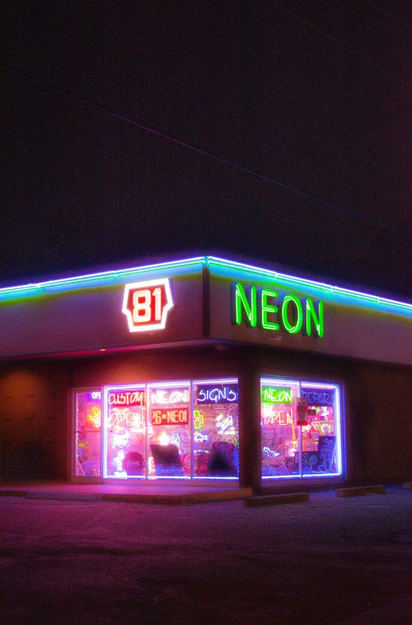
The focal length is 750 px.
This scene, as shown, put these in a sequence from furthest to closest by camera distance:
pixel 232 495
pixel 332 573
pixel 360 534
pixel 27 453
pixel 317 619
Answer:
pixel 27 453 > pixel 232 495 > pixel 360 534 > pixel 332 573 > pixel 317 619

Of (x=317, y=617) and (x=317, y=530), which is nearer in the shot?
(x=317, y=617)

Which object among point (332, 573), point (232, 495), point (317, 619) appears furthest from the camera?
point (232, 495)

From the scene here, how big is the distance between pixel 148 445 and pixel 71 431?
306 cm

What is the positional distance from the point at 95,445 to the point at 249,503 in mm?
7221

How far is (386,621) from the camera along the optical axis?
6.80 meters

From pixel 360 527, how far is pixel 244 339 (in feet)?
22.7

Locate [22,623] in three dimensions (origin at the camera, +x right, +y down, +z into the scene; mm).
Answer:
(-1680, 2844, 6828)

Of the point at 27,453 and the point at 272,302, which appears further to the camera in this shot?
the point at 27,453

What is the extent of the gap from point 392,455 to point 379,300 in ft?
17.9

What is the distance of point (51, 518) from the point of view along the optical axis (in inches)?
584

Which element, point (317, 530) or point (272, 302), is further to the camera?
point (272, 302)

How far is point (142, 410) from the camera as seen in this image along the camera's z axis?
2225cm

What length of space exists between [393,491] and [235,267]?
855 centimetres

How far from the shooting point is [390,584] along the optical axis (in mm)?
8398

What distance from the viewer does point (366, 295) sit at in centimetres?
2428

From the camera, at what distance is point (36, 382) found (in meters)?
24.7

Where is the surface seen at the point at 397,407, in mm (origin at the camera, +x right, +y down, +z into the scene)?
(6807, 3390, 26516)

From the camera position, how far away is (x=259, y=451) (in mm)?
20484

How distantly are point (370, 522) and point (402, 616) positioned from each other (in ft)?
24.5

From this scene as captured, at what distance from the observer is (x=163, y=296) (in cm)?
1928

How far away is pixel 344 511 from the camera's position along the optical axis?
16.2 m

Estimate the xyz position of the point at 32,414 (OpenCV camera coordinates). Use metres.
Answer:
(-5.70, 3.38, 24.56)
